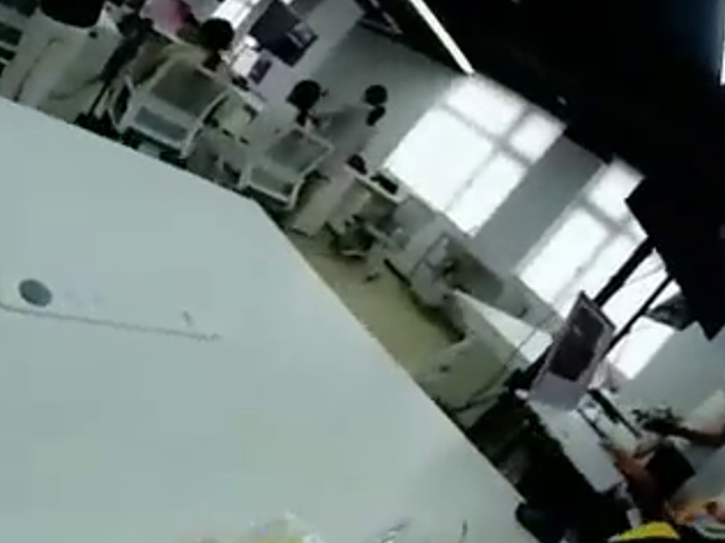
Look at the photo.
Question: Say whether the round disc seen at (37, 293) is located less than 0.6 meters from the camera that shot this. Return JSON.
Answer: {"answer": true}

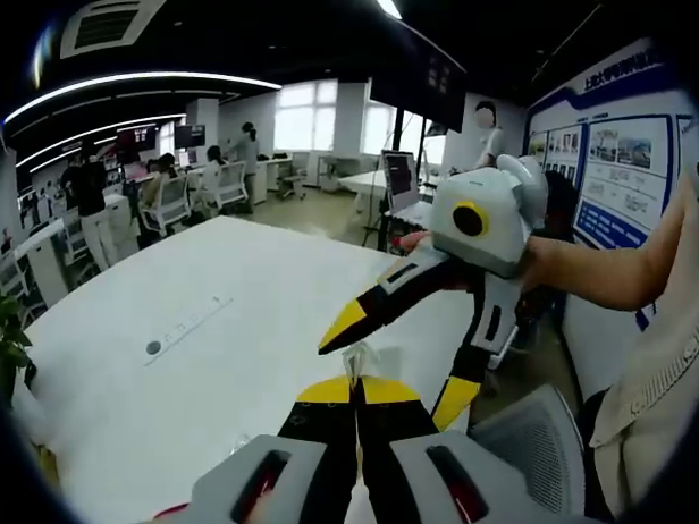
Question: Say whether pixel (216, 191) is located less than 4 meters from the camera that shot this. Return JSON.
Answer: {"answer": true}

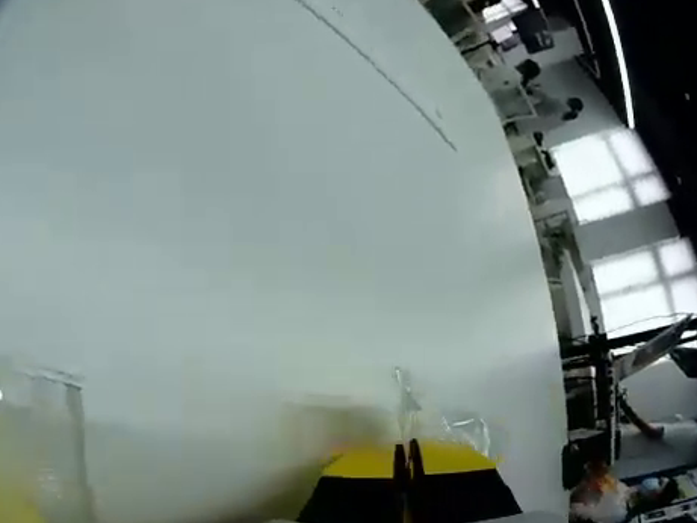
Question: Say whether the table seen at (218, 157) is located less than 0.2 meters from the camera that shot this. Return JSON.
Answer: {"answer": true}

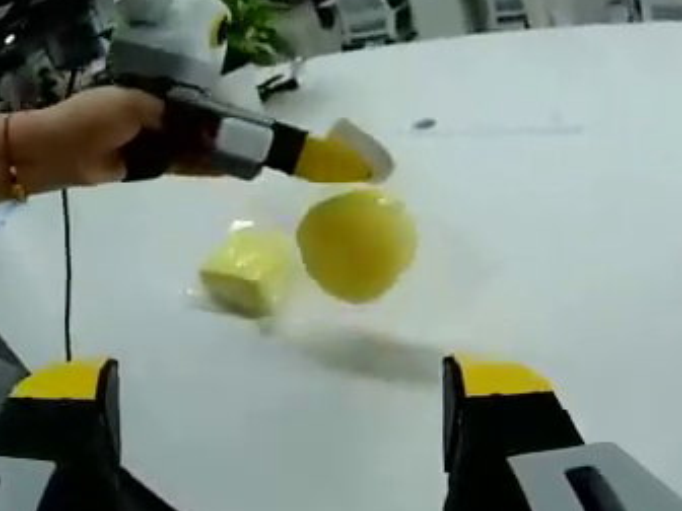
Question: Say whether pixel (15, 15) is located less than 3 meters from the camera that shot this. Return JSON.
Answer: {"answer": false}

